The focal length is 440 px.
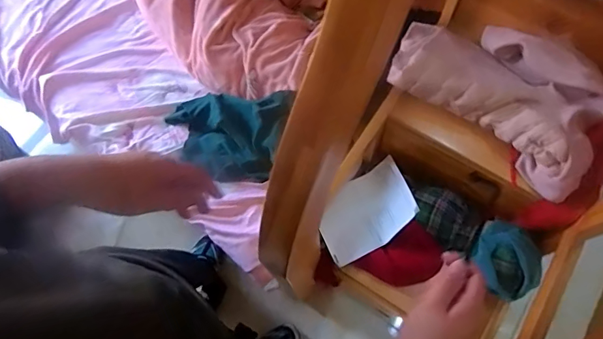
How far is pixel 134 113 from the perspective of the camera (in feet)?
4.282

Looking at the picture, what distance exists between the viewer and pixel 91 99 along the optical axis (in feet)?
4.397

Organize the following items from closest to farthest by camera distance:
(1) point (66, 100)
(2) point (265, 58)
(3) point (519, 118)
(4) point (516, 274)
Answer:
1. (3) point (519, 118)
2. (4) point (516, 274)
3. (2) point (265, 58)
4. (1) point (66, 100)

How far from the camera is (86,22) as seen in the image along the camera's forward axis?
1.414m

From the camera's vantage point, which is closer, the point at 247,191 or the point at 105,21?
the point at 247,191

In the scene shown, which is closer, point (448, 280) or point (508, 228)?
point (448, 280)

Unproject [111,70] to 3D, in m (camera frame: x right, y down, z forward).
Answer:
(-0.580, -0.305, 1.360)

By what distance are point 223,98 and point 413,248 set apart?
65.2 centimetres

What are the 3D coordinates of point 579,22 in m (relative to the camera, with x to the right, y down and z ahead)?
(0.591, -0.312, 0.908)

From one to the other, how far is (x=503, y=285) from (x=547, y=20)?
24.49 inches

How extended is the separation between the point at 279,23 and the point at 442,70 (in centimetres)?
49.0

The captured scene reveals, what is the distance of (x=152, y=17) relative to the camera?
4.313ft

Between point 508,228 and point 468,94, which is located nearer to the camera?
point 468,94

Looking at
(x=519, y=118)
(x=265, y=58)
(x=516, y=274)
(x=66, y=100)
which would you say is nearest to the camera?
(x=519, y=118)

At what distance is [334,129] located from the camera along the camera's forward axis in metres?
0.609

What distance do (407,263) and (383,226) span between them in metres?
0.131

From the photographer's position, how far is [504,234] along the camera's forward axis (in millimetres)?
1068

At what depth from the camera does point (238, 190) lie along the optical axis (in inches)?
46.50

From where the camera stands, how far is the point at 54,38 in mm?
1390

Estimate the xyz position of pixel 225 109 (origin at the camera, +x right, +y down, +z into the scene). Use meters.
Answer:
(-0.209, -0.166, 1.220)

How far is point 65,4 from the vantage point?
4.721 ft

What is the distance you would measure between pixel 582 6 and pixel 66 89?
4.524 feet

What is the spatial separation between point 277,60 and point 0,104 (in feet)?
5.714
